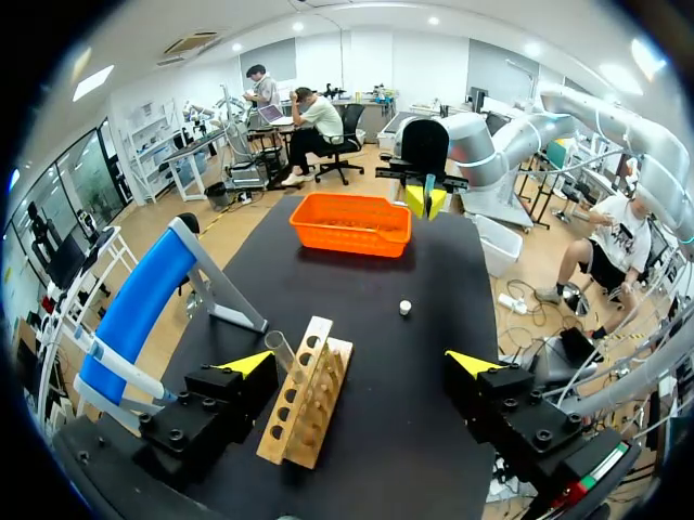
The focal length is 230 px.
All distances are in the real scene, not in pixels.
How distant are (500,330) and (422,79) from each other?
4789 mm

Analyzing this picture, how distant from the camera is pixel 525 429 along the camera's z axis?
3.8cm

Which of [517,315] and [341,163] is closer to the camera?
[517,315]

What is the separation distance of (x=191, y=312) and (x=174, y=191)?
310.0 centimetres

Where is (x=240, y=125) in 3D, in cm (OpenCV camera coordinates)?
(-144.1, -178.7, 211.2)

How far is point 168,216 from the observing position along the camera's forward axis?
232.6 centimetres

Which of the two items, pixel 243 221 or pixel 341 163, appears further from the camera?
pixel 341 163

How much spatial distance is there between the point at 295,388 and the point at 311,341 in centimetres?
8.1

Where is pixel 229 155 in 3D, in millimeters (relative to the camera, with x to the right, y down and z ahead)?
(-2557, -2302, 3613)

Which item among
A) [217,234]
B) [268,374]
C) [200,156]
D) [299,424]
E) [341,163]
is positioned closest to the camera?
[268,374]

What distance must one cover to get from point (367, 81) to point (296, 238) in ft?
15.87

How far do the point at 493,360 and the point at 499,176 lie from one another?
38.9 cm

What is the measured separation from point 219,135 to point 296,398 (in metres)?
3.25

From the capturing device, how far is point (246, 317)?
17.44 inches

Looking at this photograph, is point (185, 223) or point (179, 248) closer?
point (179, 248)

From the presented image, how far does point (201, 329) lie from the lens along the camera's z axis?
17.01 inches

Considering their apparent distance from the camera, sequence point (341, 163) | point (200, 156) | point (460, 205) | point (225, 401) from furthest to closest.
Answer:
point (200, 156), point (341, 163), point (460, 205), point (225, 401)

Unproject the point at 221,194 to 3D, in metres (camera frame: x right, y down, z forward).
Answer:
(-1.528, -0.863, 2.144)

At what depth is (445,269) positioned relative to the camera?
547 mm

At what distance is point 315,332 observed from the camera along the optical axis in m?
0.35

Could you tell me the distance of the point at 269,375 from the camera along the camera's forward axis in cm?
9.4

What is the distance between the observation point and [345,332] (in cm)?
44.1

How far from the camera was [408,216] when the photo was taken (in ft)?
1.91
